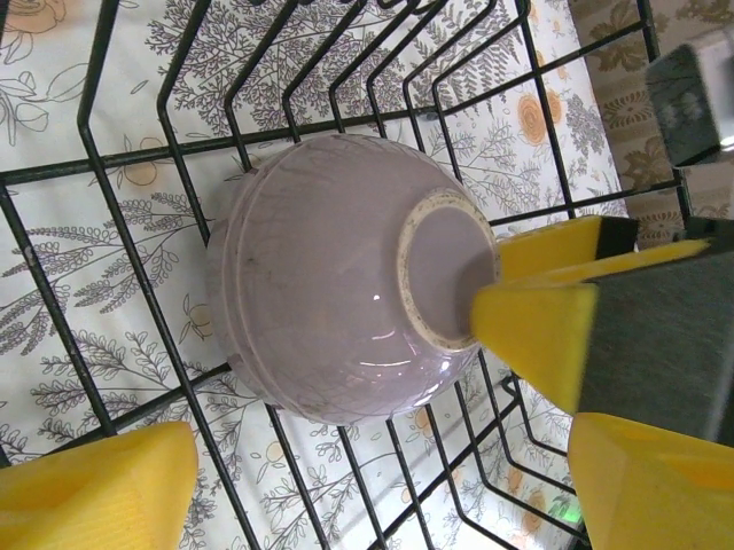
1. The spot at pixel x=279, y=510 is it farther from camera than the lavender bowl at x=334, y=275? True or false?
true
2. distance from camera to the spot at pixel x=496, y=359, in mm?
307 mm
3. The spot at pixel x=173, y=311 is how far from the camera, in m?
0.175 m
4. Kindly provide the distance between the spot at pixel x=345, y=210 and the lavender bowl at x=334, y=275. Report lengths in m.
0.019 m
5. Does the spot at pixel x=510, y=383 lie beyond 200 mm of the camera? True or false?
true
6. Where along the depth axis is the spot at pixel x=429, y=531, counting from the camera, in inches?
10.1 in
